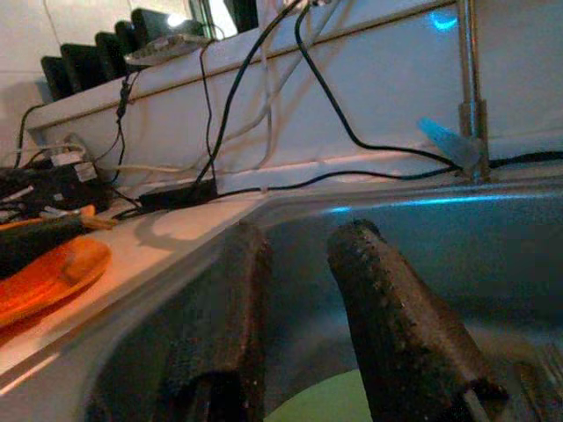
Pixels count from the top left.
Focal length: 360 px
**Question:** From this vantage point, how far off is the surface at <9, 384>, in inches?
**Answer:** Maybe 8.5 inches.

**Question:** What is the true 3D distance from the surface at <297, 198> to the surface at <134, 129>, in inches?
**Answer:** Around 14.4 inches, point to point.

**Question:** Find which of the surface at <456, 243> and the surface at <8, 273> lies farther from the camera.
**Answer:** The surface at <456, 243> is more distant.

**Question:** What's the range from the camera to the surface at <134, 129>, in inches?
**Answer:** Roughly 25.5 inches.

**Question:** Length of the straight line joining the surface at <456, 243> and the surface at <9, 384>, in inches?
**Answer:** Around 15.4 inches, point to point.

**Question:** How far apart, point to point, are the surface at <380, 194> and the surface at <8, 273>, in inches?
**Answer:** The distance is about 14.4 inches.

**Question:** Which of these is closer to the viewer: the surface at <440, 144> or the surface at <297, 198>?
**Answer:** Should be the surface at <440, 144>.

